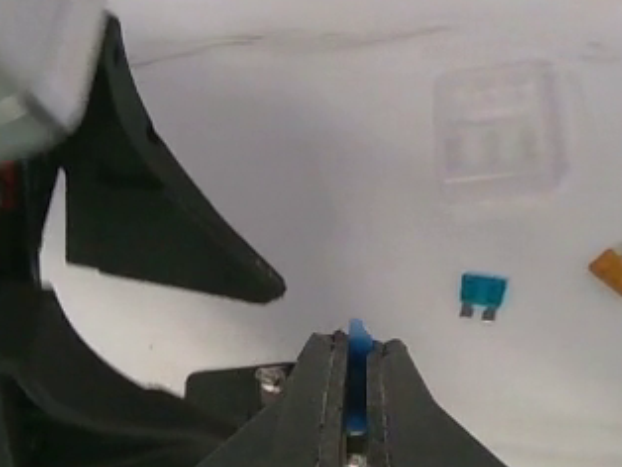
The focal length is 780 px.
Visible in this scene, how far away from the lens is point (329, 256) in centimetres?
36.0

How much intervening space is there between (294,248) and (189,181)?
117mm

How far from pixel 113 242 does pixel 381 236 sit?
5.12 inches

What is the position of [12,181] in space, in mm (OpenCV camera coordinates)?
(-72, -13, 194)

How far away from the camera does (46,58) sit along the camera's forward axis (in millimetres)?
141

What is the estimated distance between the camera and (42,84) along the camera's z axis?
13.8cm

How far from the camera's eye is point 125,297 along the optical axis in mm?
388

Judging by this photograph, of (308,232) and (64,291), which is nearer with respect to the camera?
(308,232)

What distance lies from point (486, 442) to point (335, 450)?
0.233 metres

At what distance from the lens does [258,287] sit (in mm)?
287

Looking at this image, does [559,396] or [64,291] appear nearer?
[559,396]

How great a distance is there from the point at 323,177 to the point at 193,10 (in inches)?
5.61

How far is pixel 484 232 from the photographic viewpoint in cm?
34.0

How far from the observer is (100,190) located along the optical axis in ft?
0.823

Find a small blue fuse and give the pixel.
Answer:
(359, 343)

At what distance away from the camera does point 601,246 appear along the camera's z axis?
320mm

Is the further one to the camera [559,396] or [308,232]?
[308,232]

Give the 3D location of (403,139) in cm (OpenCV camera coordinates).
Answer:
(4.4, -4.5, 37.2)
